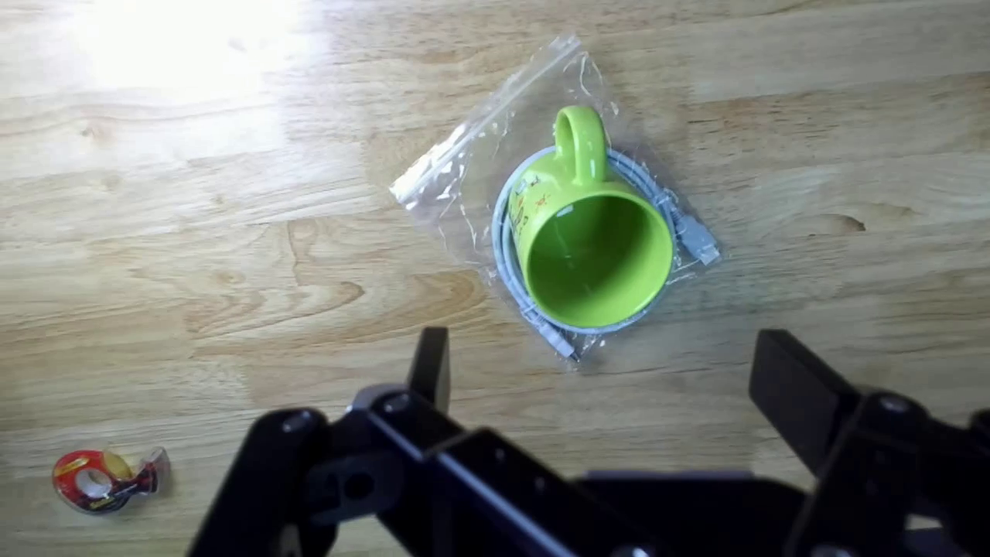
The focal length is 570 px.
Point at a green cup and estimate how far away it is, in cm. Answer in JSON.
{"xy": [592, 238], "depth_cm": 41.0}
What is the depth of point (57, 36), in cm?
38.3
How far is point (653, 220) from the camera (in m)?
0.321
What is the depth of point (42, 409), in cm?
47.4
